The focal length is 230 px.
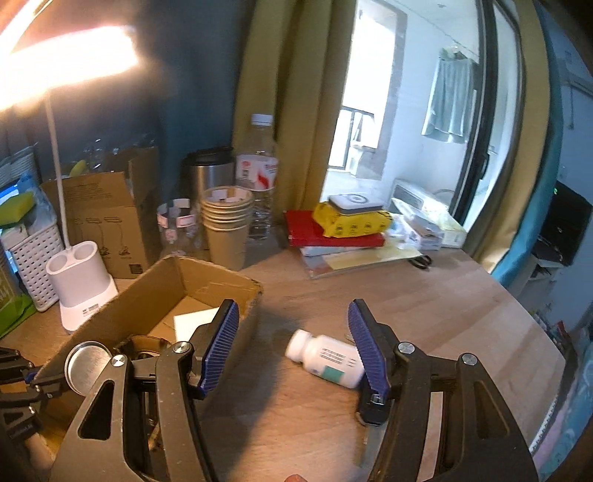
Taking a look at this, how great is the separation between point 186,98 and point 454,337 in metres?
0.535

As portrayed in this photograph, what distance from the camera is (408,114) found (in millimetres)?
1803

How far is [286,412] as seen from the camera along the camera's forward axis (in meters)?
0.171

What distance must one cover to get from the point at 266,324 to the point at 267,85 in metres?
0.349

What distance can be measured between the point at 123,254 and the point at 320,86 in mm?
404

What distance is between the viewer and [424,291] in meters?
0.337

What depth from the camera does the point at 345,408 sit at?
0.582 feet

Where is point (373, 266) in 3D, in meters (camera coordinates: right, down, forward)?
(0.142, 0.042, 0.390)

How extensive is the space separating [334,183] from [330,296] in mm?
1933

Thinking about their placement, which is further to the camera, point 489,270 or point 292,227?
point 489,270

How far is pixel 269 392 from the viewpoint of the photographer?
0.620ft

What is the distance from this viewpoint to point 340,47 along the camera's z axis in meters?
0.271

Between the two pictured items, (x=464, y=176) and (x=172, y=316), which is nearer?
(x=172, y=316)

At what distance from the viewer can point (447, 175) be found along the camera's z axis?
166.2 cm

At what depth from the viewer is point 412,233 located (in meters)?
0.450

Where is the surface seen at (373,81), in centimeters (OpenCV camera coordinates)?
(75.6, -151.0, 166.1)

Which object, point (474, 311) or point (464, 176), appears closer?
point (474, 311)

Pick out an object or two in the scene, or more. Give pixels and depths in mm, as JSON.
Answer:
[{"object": "bottle", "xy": [327, 357], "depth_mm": 191}]
